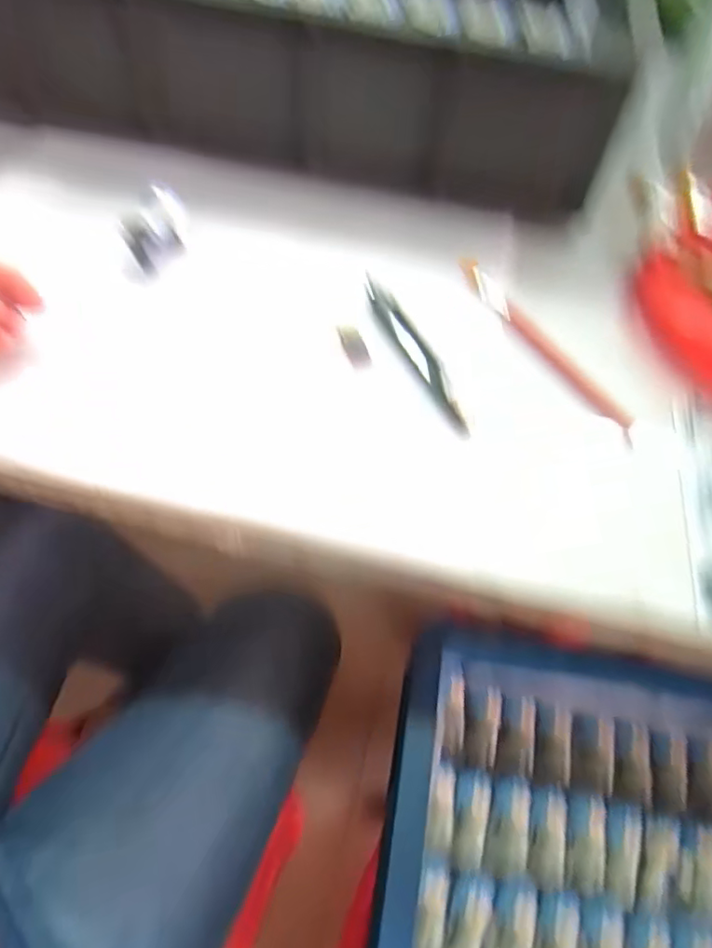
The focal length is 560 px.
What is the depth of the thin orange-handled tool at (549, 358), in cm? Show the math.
Edges: (461, 264), (630, 432)
True size across the line of sight ≈ 16.1 cm
Size in the image = √((630 - 461)² + (432 - 264)²) = 238 px
Distance from the camera = focal length × true size / size in the image = 560 × 16.1 / 238 = 37.9 cm
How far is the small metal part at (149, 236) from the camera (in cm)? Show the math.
Edges: (152, 184), (151, 276)
True size across the line of sight ≈ 6.4 cm
Size in the image = √((152 - 151)² + (276 - 184)²) = 92 px
Distance from the camera = focal length × true size / size in the image = 560 × 6.4 / 92 = 39.0 cm
